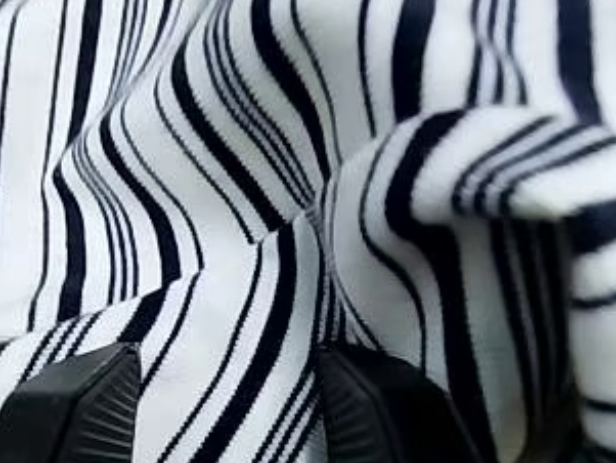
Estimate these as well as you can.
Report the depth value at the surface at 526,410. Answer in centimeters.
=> 8 cm.
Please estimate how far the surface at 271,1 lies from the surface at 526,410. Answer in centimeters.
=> About 7 cm.
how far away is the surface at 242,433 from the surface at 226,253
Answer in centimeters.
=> 3 cm
